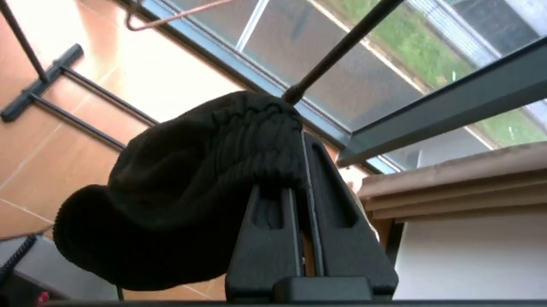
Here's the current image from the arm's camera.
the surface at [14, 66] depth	1.0 metres.
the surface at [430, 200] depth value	1.2 metres.
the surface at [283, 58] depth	1.3 metres.
